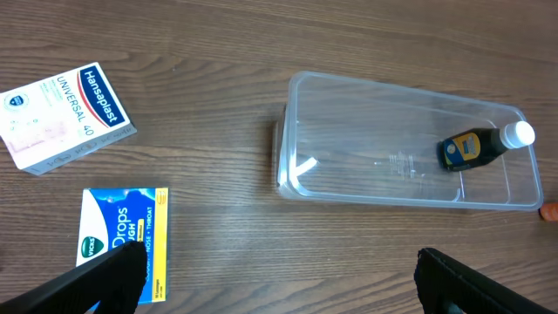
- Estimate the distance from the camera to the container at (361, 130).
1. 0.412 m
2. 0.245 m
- 1.
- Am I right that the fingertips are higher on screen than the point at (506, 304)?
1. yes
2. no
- 1.
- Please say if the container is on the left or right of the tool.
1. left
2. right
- 2.
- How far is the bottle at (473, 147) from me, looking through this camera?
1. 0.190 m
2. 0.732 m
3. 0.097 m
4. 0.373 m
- 4.
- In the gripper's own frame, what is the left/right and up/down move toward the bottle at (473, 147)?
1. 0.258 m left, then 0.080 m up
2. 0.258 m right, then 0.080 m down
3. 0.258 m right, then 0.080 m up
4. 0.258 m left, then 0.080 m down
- 2.
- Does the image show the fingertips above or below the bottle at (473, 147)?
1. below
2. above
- 1.
